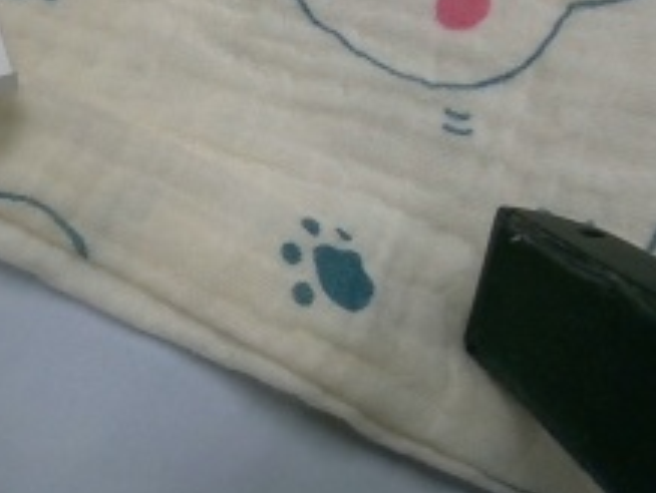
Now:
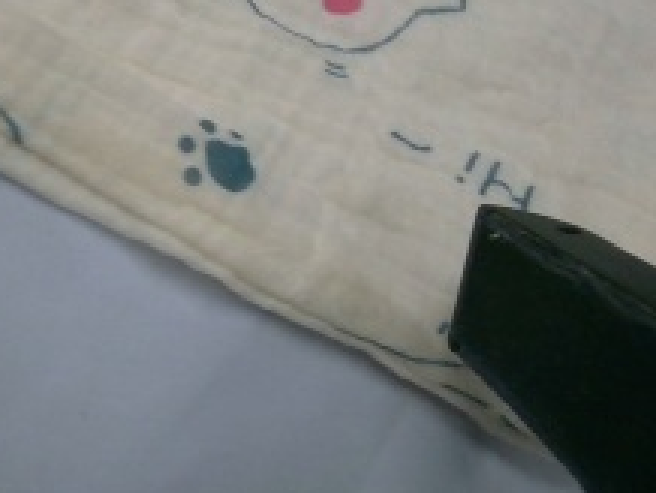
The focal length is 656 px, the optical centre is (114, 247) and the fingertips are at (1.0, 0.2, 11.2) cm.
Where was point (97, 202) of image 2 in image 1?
[186, 326]
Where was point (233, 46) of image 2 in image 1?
[323, 106]
